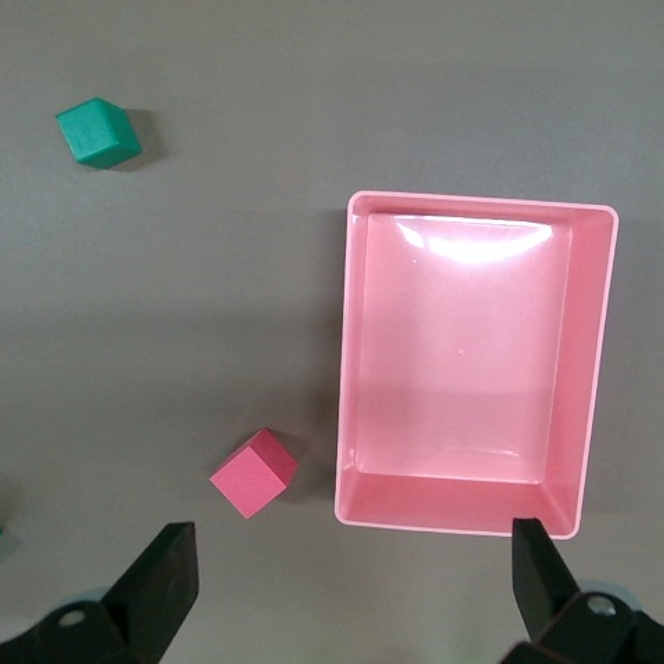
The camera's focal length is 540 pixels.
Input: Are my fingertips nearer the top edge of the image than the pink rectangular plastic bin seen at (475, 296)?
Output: no
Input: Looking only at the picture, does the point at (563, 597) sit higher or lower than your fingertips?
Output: lower
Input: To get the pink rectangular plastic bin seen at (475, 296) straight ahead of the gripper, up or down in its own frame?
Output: up
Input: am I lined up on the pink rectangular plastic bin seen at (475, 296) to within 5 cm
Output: no
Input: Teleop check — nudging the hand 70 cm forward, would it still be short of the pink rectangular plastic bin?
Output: no
